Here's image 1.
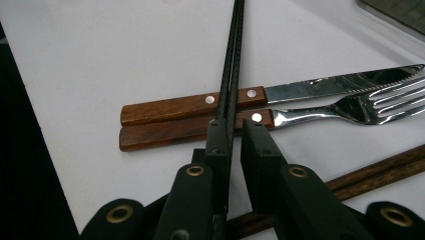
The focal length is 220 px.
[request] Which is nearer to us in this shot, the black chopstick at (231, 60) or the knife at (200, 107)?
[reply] the knife
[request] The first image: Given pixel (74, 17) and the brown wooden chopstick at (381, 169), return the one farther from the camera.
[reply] pixel (74, 17)
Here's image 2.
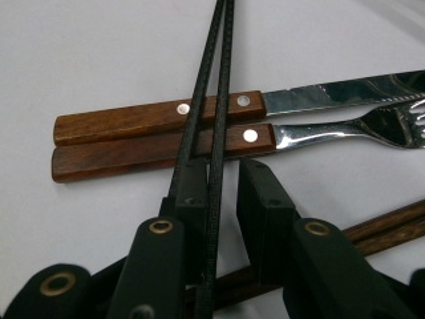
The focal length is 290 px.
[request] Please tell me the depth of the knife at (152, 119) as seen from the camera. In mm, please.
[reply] 126 millimetres
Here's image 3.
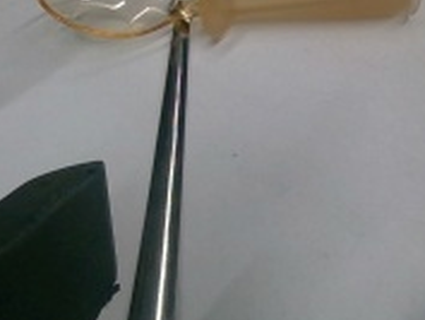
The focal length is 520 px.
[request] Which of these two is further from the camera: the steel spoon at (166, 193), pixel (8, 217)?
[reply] the steel spoon at (166, 193)
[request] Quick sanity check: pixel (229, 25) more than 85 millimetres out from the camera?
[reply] yes
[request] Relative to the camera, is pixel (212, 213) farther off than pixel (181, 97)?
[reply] no
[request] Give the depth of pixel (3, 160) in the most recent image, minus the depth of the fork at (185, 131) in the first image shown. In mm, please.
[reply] 25 millimetres
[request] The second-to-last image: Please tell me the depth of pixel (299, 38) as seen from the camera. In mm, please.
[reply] 157 millimetres
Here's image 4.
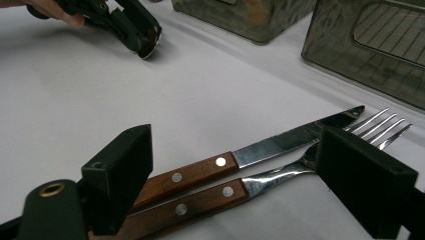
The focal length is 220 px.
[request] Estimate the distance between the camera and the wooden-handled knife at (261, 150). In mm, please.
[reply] 141 millimetres
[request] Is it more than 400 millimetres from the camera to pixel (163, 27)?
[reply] no
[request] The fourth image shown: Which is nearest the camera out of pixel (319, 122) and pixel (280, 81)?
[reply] pixel (319, 122)
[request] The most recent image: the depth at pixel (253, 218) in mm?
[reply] 118 millimetres
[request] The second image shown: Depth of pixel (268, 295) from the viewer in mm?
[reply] 106 millimetres
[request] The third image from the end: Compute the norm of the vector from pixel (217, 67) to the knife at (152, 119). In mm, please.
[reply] 48 millimetres
